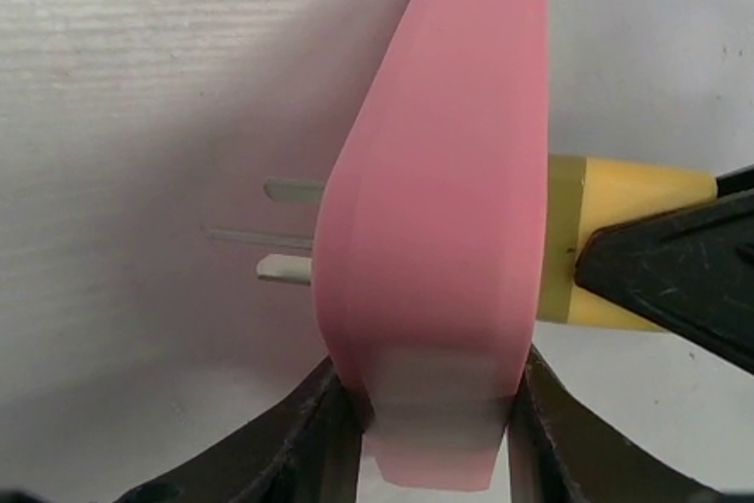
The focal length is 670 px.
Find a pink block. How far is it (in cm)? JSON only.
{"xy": [427, 254], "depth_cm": 8.7}
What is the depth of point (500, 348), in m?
0.093
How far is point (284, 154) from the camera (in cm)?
17.1
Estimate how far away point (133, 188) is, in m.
0.149
